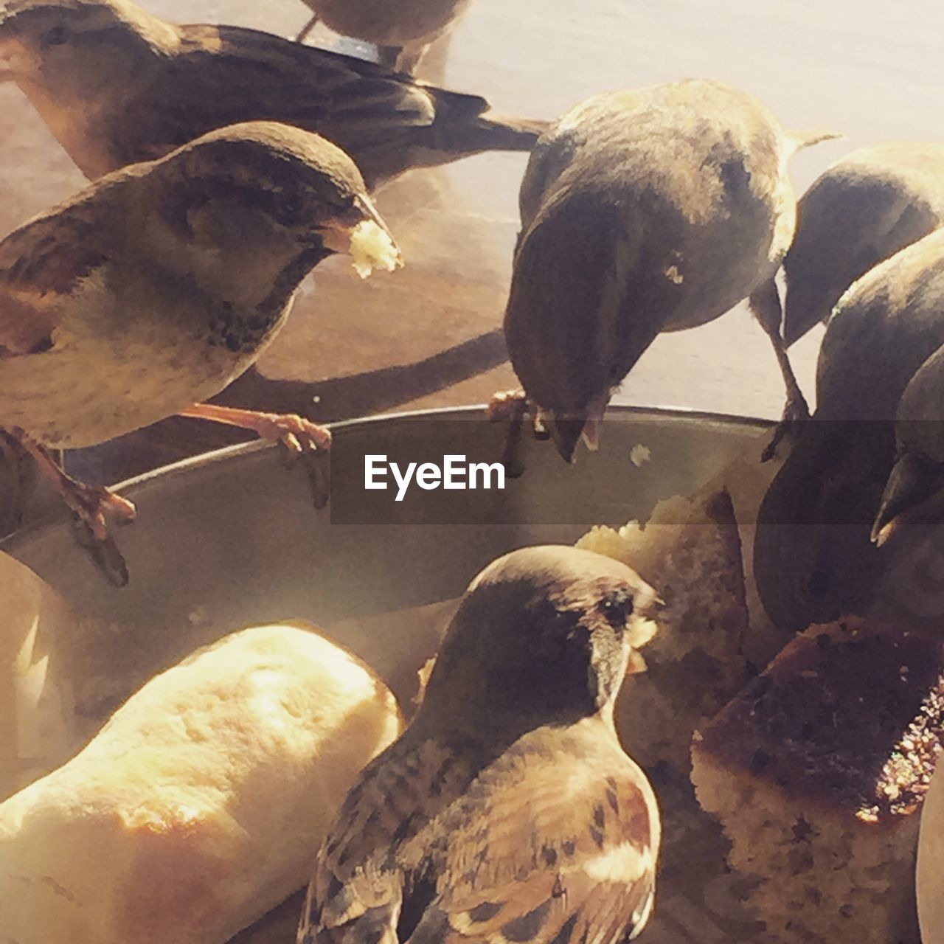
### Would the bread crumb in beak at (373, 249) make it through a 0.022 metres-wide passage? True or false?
True

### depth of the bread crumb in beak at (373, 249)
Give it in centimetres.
34.9 centimetres

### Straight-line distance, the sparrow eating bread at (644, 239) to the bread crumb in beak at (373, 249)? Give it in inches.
2.2 inches

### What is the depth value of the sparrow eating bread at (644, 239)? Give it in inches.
14.1 inches

